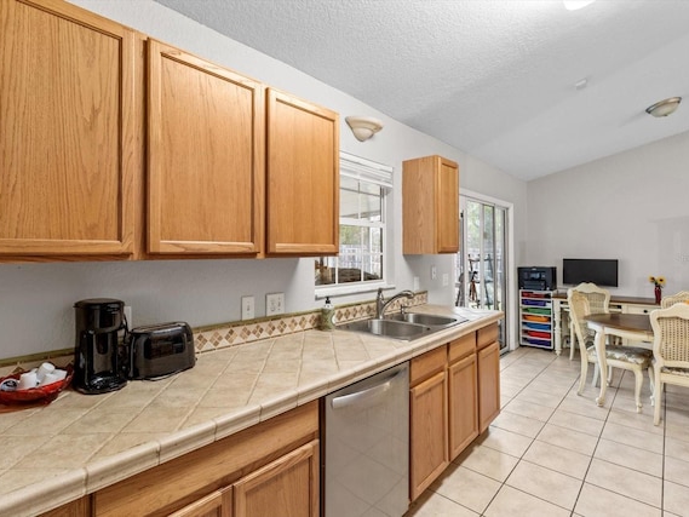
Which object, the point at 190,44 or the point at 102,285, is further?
the point at 190,44

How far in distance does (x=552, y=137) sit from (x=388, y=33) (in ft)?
9.51

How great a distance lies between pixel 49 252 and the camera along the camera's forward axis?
1004 millimetres

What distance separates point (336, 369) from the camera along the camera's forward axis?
144 cm

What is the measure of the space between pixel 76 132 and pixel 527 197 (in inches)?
232

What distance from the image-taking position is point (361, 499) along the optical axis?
59.2 inches

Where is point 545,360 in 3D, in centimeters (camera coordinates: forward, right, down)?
(465, 250, 127)

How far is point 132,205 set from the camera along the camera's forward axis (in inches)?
45.8

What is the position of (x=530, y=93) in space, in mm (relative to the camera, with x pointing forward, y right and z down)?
(2905, 1452, -1285)

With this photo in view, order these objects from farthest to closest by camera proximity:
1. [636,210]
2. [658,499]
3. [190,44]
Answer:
[636,210]
[658,499]
[190,44]

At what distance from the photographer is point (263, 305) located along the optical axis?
1929 mm

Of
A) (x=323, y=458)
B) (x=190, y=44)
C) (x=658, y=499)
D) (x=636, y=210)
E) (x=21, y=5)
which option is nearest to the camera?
(x=21, y=5)

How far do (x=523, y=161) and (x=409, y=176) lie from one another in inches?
99.1

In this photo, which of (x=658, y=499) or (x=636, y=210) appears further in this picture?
(x=636, y=210)

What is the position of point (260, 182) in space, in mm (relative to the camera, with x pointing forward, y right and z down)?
(1533, -353, -321)

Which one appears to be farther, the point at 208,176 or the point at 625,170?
the point at 625,170

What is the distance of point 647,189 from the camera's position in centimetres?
481

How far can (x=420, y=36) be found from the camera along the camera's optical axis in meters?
1.99

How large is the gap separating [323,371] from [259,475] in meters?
0.42

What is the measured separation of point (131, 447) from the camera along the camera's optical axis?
85 centimetres

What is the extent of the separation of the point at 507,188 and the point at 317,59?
3.81 m

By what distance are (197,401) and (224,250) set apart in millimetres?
557

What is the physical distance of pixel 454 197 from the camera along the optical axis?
2.98m
